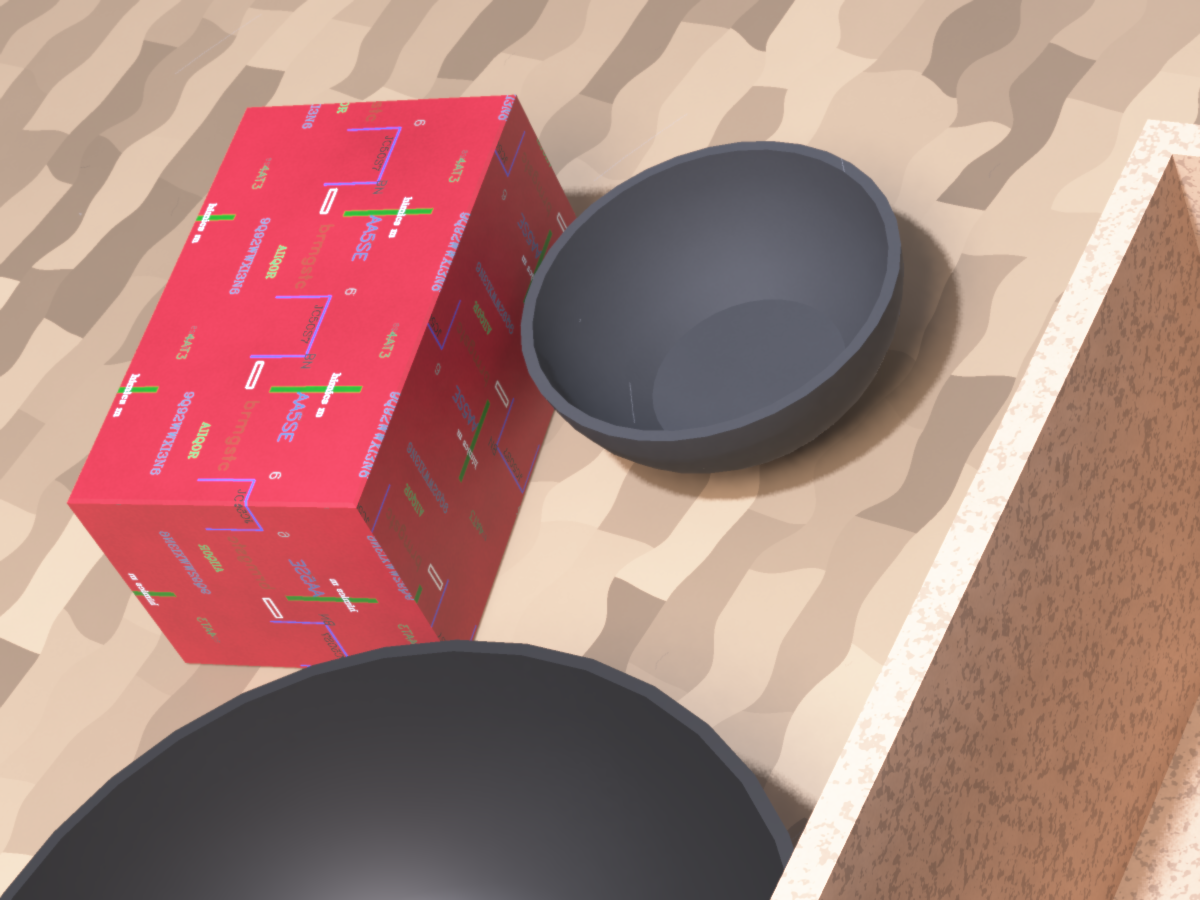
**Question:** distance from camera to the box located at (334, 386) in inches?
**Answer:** approx. 27.4in

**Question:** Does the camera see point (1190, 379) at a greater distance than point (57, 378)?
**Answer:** no

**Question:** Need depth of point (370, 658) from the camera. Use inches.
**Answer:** approx. 25.5in

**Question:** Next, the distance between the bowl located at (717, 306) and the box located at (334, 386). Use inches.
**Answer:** approx. 4.5in

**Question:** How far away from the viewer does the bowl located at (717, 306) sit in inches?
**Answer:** approx. 30.0in

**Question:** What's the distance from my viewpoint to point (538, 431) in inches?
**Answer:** approx. 29.7in

